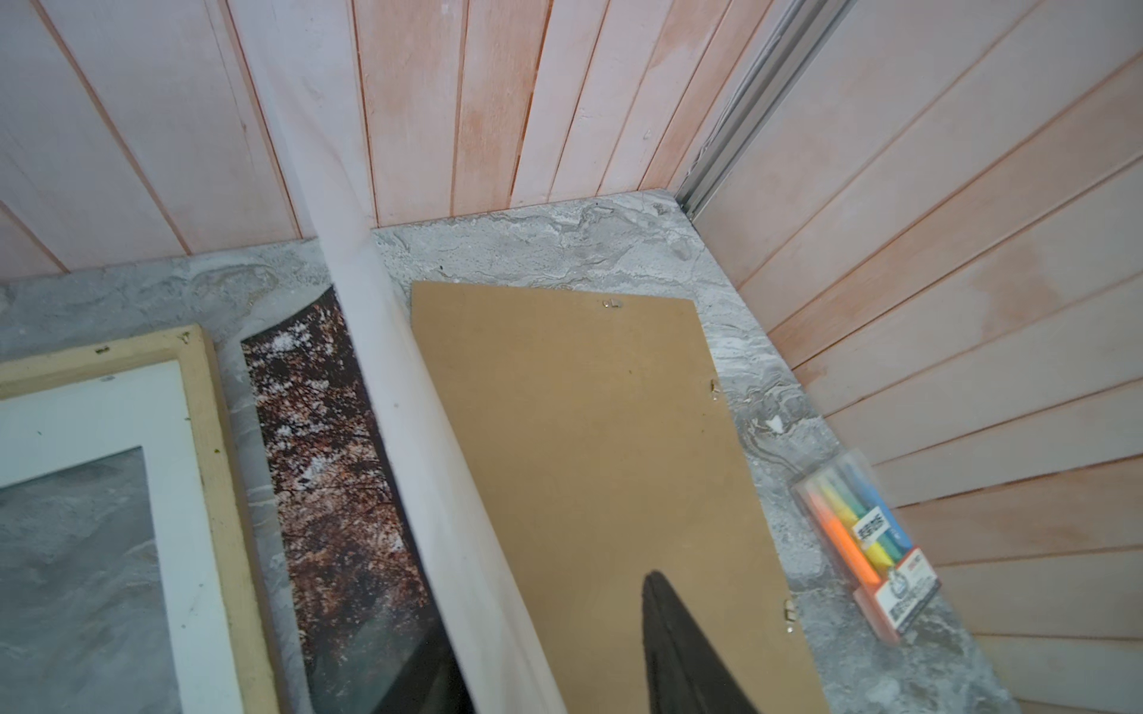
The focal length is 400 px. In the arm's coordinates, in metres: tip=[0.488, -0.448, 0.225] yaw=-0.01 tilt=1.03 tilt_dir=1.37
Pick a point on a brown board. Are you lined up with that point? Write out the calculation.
Brown board: pixel (577, 388)
Spot straight below the gripper: (461, 614)
Gap right in the image ≈ 0.082 m
Gap up in the image ≈ 0.165 m
Image right, in the arm's axes = (cos(yaw), sin(yaw)) = (cos(-0.01), sin(-0.01)) = (1.000, -0.010)
Image up, in the arm's axes = (-sin(yaw), cos(yaw)) = (0.010, 1.000)
Move = gap right × image right + gap up × image up = 0.082 × (1.000, -0.010) + 0.165 × (0.010, 1.000) = (0.084, 0.164) m
Goal = tip + move = (0.488, -0.448) + (0.084, 0.164) = (0.572, -0.284) m
Length of the move = √(0.084² + 0.164²) = 0.184 m
Lined up (within 0.02 m)? 0.184 ≥ 0.02, so no
